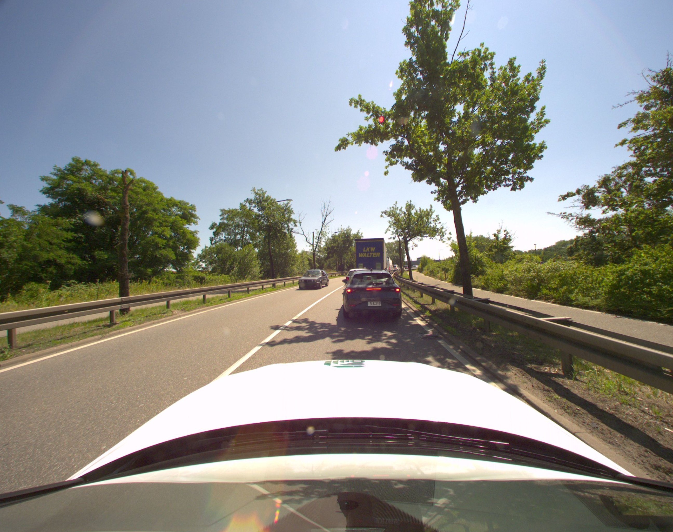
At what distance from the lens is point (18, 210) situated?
1662cm

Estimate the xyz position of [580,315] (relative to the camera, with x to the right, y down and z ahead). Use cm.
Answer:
(586, 122, 616)

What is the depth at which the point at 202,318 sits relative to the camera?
791 cm

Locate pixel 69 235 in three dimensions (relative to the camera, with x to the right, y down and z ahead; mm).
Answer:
(-19464, -2057, 18010)

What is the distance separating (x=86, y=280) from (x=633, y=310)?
2931 centimetres

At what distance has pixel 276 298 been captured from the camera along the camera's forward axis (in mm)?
12860

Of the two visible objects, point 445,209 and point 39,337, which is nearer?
point 39,337

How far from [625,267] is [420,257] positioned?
4136 centimetres

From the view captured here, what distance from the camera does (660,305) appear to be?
5251 millimetres

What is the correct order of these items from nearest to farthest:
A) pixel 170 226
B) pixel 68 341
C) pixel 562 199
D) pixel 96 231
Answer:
1. pixel 68 341
2. pixel 562 199
3. pixel 96 231
4. pixel 170 226

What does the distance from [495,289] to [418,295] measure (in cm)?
392

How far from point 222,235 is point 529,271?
47.1 meters

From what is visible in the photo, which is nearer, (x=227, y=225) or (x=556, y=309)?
(x=556, y=309)

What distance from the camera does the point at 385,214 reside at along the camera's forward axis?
1751cm

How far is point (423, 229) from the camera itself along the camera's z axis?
1712 centimetres

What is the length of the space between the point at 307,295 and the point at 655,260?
41.0ft

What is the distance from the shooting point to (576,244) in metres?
13.0

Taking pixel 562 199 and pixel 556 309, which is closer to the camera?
pixel 556 309

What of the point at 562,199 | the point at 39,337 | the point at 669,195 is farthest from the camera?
the point at 562,199

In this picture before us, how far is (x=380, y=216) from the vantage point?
17.5m

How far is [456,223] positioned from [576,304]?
13.3 feet

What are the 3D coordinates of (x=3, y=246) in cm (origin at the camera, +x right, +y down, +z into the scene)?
(-1863, -99, 1391)

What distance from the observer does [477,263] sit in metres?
15.8
